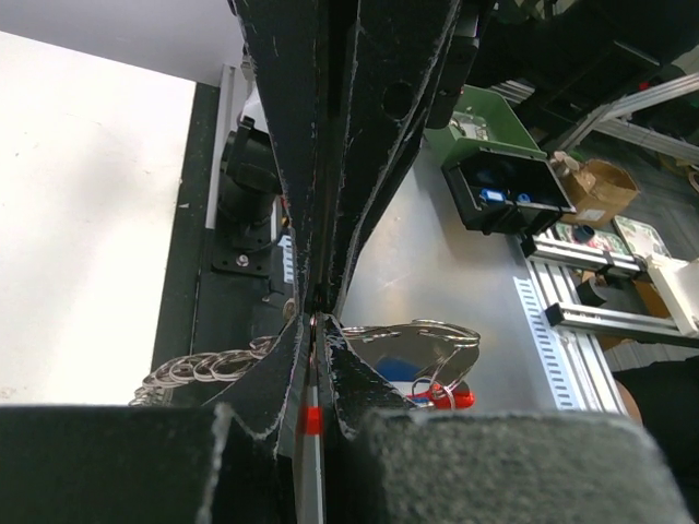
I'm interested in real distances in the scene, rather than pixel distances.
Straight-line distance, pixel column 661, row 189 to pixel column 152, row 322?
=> Approx. 363 cm.
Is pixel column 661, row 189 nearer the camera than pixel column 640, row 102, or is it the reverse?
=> Pixel column 640, row 102.
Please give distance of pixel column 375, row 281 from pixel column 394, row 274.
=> Approx. 4 cm.
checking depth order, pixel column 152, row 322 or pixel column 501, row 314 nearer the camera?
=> Pixel column 152, row 322.
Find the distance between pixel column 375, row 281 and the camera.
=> Approx. 62 cm.
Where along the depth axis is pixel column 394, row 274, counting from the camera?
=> Approx. 64 cm.
